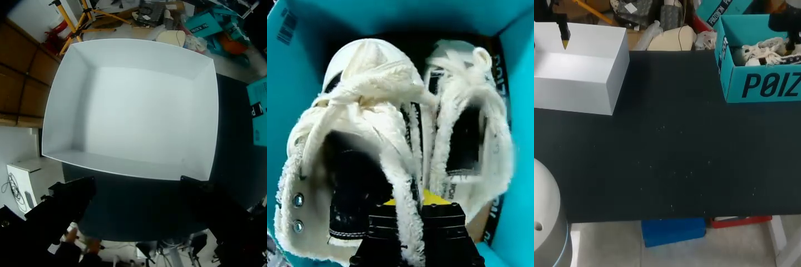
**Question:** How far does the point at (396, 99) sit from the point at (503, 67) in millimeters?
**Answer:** 181 millimetres.

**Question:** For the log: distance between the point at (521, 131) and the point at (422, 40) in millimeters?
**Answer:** 189 millimetres.

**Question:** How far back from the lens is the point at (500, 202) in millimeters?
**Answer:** 172 millimetres.

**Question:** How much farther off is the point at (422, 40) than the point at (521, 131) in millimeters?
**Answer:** 47 millimetres.

